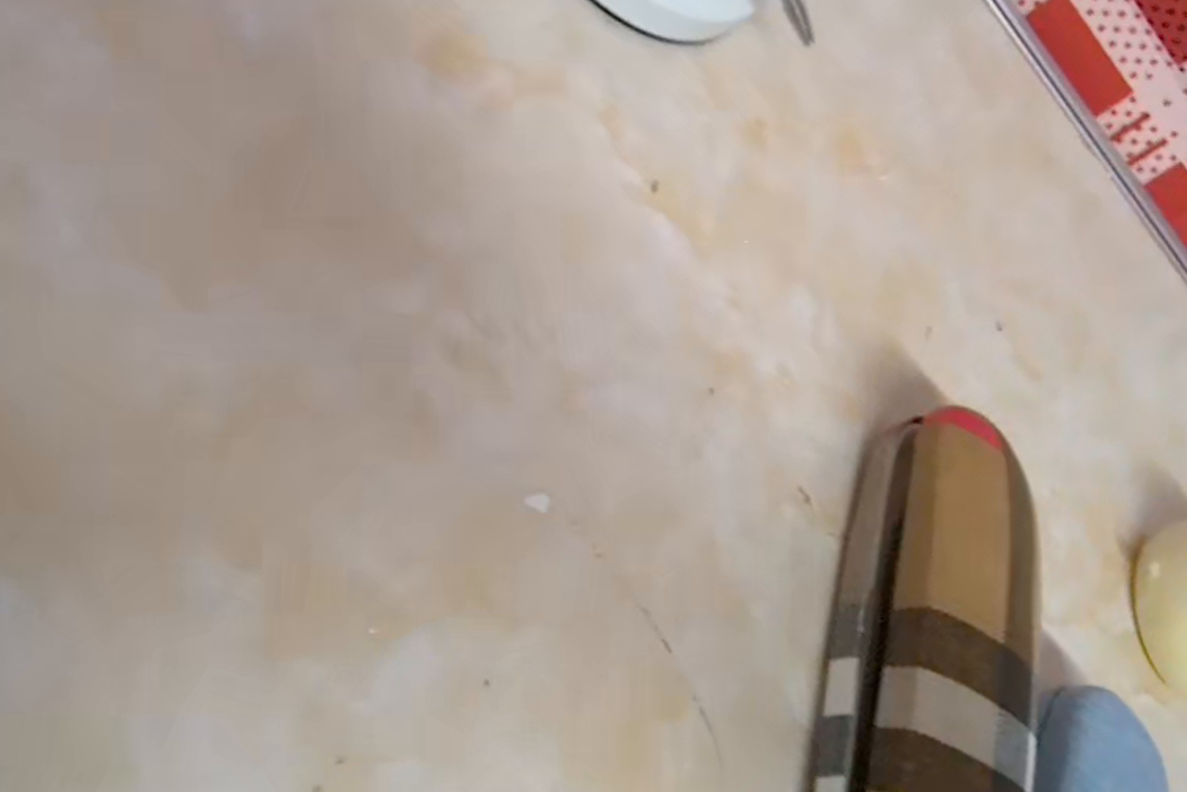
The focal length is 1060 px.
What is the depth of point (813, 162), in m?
0.361
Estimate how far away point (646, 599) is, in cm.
28.1
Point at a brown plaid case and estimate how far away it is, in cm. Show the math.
Location: (926, 715)
Edge pixels: (822, 686), (1031, 712)
Size in the image = √((1031 − 822)² + (712 − 686)²) = 211 px
True size ≈ 5.8 cm
Distance from the camera = focal length × true size / size in the image = 1060 × 5.8 / 211 = 29.1 cm
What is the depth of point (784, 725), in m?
0.302
